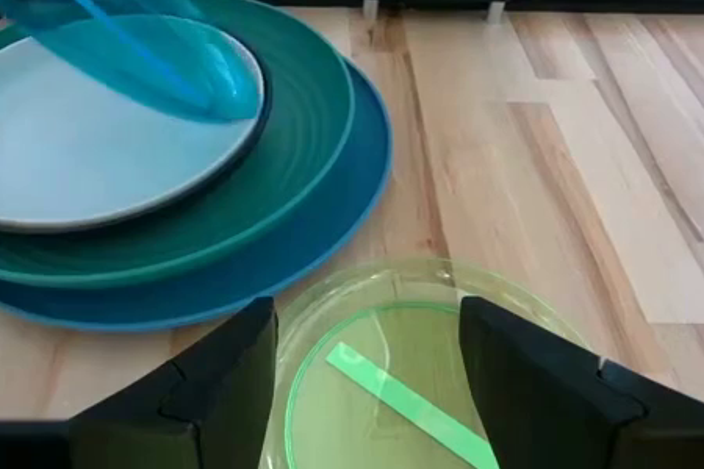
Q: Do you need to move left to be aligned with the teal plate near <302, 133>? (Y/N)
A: Y.
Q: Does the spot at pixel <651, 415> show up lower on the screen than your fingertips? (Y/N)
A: Y.
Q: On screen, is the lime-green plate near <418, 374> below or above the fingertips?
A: Below.
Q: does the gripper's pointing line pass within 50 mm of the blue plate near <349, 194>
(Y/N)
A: Y.
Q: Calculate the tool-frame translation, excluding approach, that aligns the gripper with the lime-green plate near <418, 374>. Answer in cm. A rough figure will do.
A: Right by 3 cm, then down by 8 cm.
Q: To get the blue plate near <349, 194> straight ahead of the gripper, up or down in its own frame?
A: Down.
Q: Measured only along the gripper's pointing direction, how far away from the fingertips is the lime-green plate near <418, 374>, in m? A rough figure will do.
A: ~0.09 m.
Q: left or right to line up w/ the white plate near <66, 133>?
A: Left.
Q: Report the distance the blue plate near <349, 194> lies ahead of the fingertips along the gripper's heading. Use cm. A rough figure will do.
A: ~16 cm.
